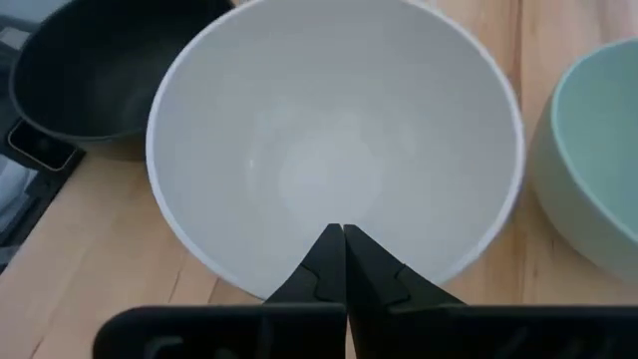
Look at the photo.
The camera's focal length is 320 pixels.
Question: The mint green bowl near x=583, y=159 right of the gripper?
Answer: yep

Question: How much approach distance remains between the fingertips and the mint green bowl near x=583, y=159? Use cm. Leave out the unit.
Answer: 10.3

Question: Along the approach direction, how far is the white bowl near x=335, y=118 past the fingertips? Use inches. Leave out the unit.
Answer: 3.7

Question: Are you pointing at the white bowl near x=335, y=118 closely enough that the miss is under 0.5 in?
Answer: nope

